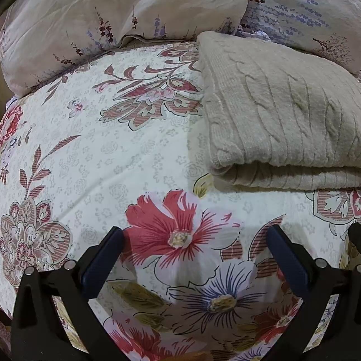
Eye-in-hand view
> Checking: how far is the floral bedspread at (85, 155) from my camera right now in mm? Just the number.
123
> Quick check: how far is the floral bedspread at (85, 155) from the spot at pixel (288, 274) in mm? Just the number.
159
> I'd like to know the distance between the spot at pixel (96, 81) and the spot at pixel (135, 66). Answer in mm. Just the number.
52
